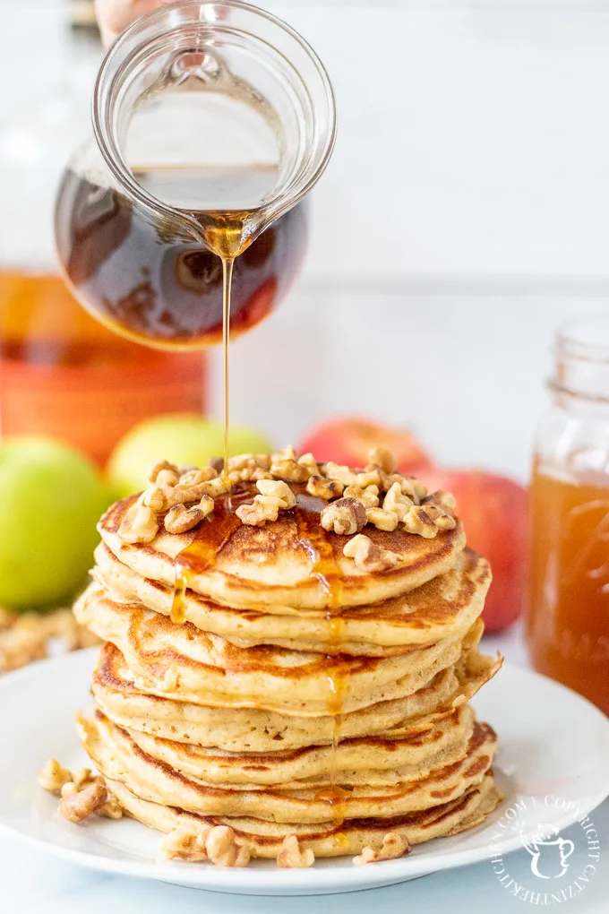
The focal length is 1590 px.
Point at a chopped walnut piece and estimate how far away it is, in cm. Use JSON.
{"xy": [385, 851], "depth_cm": 40.0}
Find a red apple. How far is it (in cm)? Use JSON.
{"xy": [491, 533], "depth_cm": 59.5}
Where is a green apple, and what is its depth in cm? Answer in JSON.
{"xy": [175, 448], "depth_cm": 64.2}
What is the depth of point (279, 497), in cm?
42.7
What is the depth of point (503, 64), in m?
0.77
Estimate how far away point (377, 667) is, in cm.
40.3
